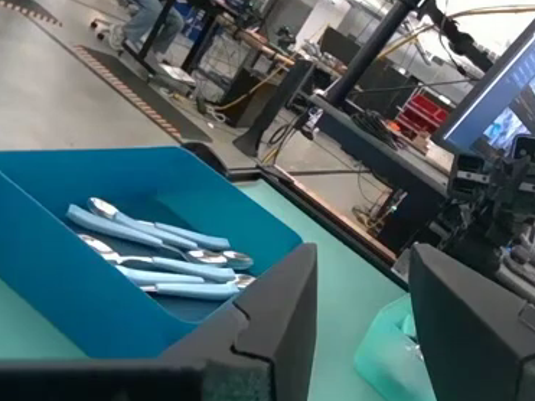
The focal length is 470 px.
How far must I translate sideways so my jaws align with the blue tray located at (121, 323)?
A: 0.136 m right
B: 0.136 m left

B

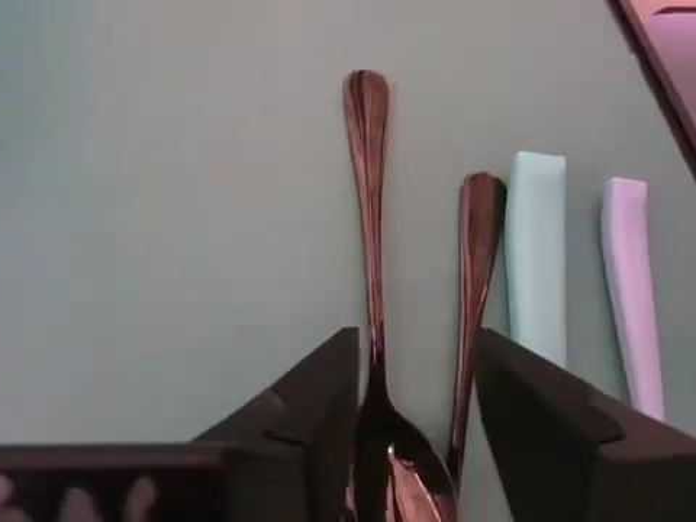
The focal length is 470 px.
How far must I translate sideways so my jaws align with the spoon located at (395, 451) in m?

0.005 m left.

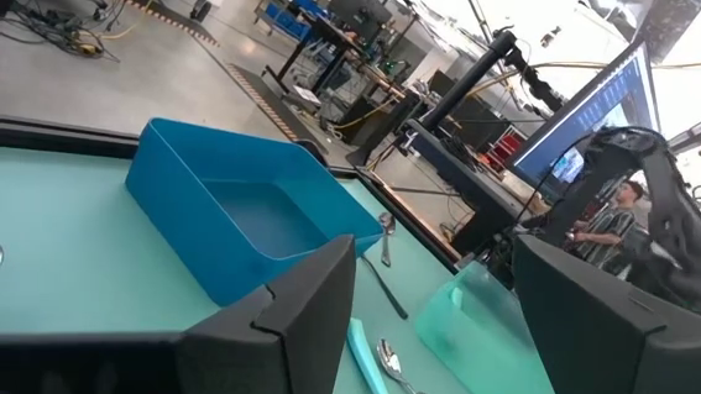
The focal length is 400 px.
How far must I translate sideways so my jaws align with the silver spoon located at (388, 358)?
A: 0.022 m left
B: 0.022 m right

A

